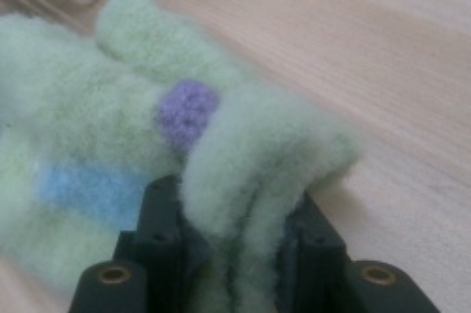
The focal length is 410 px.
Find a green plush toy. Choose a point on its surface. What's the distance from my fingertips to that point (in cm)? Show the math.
Where the fingertips would meet: pixel (215, 205), depth ≈ 11.2 cm
Green plush toy: pixel (130, 105), depth ≈ 9.5 cm
Ahead = object depth − fingertip depth = 9.5 − 11.2 = -1.7 cm
Right of the fingertips ≈ -2.1 cm
Down from the fingertips ≈ -2.4 cm
Straight-line distance = √(ahead² + right² + down²) = √((-1.7)² + (-2.1)² + (-2.4)²) = 3.6 cm
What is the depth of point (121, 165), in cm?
9.8
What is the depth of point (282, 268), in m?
0.081
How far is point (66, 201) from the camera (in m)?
0.099
